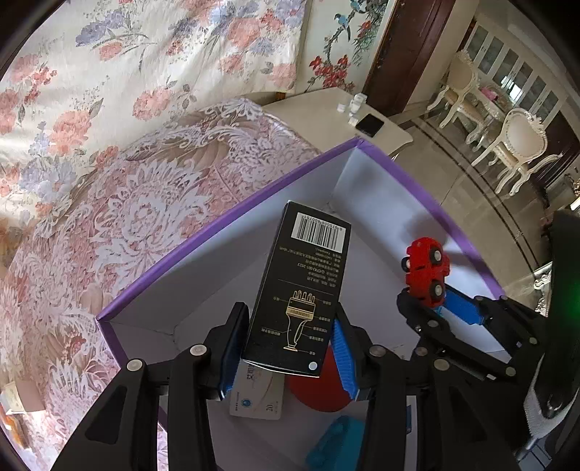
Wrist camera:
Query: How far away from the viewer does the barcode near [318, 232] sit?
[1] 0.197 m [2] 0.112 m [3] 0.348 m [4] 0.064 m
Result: 2
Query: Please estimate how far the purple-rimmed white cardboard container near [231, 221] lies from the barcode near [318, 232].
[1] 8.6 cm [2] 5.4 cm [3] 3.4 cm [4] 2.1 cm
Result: 2
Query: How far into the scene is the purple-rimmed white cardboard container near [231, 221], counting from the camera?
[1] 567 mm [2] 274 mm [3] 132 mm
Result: 3
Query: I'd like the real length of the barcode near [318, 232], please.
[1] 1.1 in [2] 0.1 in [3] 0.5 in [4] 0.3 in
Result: 1
